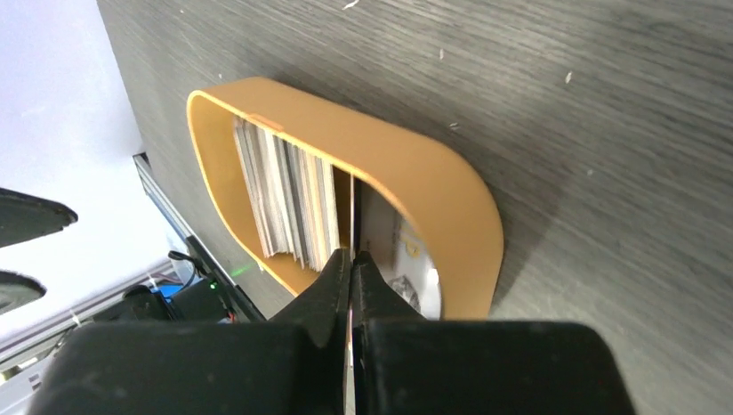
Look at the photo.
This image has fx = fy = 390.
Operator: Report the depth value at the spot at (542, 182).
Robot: approximately 5 inches
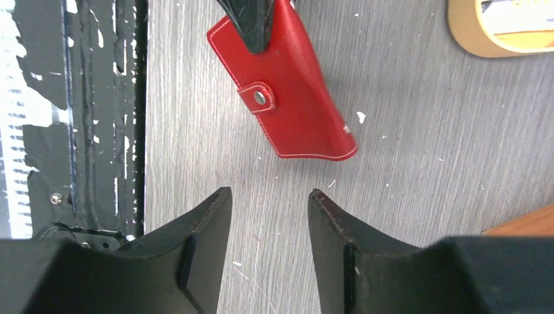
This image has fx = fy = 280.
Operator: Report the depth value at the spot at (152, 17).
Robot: approximately 9 inches
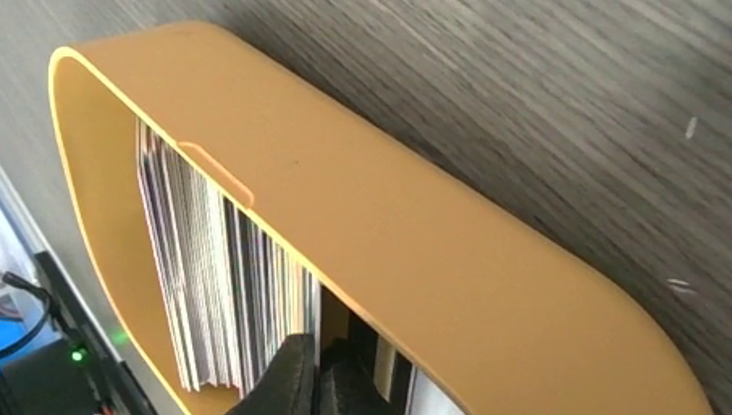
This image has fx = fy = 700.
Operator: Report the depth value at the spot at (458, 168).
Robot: approximately 6 inches
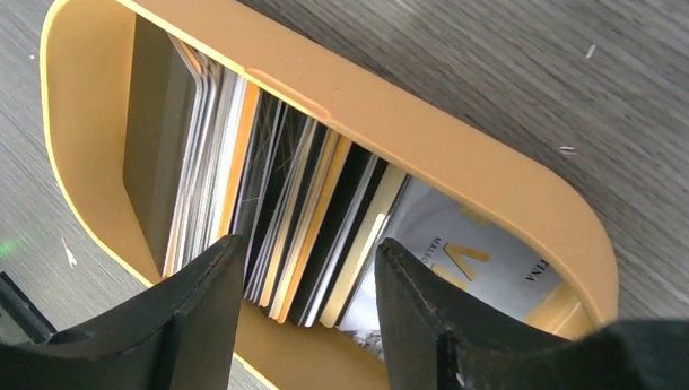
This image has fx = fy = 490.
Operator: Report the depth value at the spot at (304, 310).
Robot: approximately 7 inches
